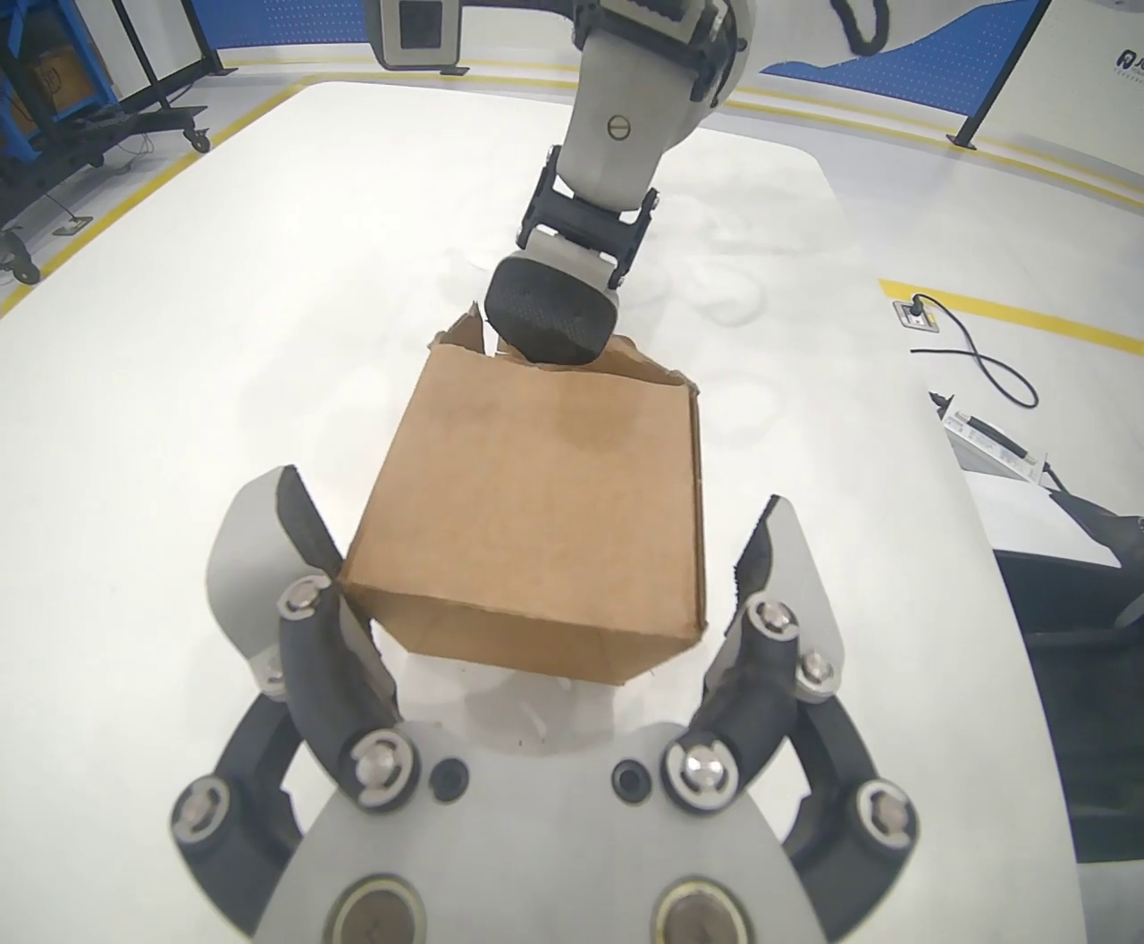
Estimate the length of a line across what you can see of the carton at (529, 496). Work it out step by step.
True size: about 8.1 cm
Opposite edges: (382, 468), (702, 530)
Size in pixels = sqrt((702 - 382)^2 + (530 - 468)^2) = 326 px
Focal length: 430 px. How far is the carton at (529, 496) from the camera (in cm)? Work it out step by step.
Depth = focal length * true size / size in pixels = 430 * 8.1 / 326 = 10.7 cm
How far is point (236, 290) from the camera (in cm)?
26.6
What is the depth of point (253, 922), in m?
0.050
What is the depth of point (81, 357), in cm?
22.9
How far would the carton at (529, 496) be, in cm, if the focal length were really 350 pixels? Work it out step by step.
Depth = focal length * true size / size in pixels = 350 * 8.1 / 326 = 8.7 cm
